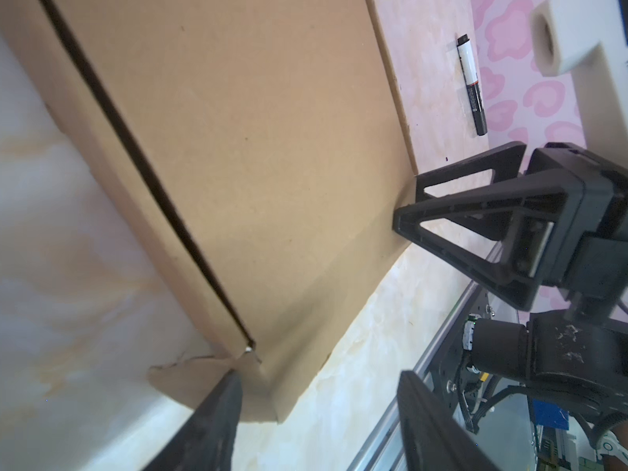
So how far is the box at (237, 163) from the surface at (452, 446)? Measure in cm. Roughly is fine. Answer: 9 cm.
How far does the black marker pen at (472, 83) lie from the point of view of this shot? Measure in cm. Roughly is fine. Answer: 41 cm.
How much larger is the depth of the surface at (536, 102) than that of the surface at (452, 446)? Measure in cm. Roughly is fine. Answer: 42 cm.
